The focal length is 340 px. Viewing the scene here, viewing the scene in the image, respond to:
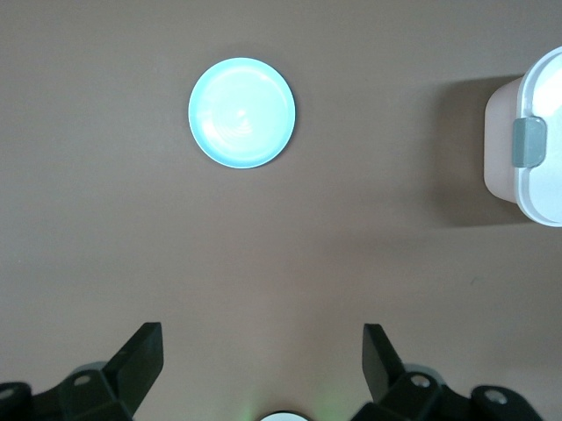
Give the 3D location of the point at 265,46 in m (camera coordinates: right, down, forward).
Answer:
(-0.031, -0.288, 0.582)

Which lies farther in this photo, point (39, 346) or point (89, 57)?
point (39, 346)

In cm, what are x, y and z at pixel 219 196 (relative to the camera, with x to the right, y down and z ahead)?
(-12.0, -3.4, 63.0)

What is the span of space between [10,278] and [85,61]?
451 mm

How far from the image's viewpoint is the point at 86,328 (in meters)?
0.688

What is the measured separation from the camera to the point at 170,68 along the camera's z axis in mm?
594

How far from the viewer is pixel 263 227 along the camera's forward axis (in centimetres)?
63.8

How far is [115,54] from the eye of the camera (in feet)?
1.946

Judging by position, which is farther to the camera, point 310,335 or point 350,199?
point 310,335

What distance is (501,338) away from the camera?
2.164ft

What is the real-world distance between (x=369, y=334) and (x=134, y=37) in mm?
642

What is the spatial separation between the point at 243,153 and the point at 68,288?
1.465ft

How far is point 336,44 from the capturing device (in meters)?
0.577

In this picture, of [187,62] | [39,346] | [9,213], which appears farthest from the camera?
[39,346]

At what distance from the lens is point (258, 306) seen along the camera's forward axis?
66.6 cm

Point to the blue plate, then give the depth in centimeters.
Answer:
(243, 111), 59.5 centimeters

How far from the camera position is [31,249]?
0.662 meters

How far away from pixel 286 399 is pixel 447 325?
357 mm
